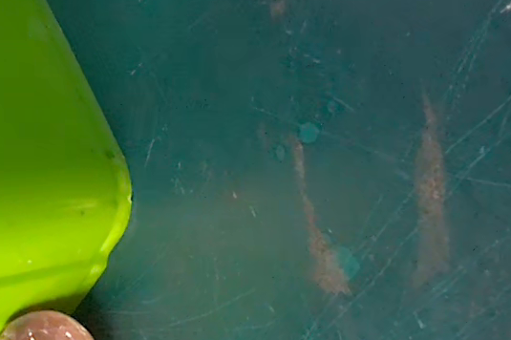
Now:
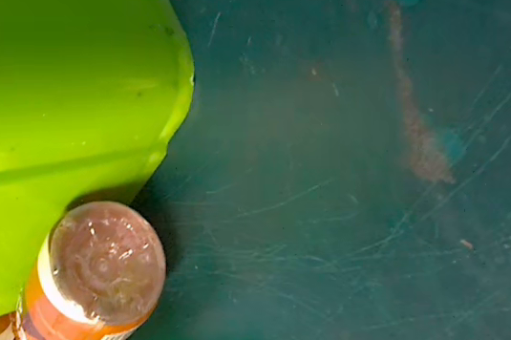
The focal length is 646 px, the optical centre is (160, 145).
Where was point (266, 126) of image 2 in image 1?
[194, 242]
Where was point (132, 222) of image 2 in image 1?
[70, 329]
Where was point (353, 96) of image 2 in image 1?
[267, 218]
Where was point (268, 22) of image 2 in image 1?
[195, 150]
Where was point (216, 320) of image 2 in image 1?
out of view
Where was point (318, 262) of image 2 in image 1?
out of view
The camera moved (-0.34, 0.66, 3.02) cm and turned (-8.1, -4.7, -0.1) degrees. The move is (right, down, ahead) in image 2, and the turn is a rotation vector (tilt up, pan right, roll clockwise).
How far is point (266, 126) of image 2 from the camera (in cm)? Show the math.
Match in image 1: (194, 242)
Lens distortion: small, but non-square pixels can throw off triangulation
Depth: about 25.7 cm
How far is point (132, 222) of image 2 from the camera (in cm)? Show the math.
Match in image 1: (70, 329)
Lens distortion: small, but non-square pixels can throw off triangulation
Depth: about 30.0 cm
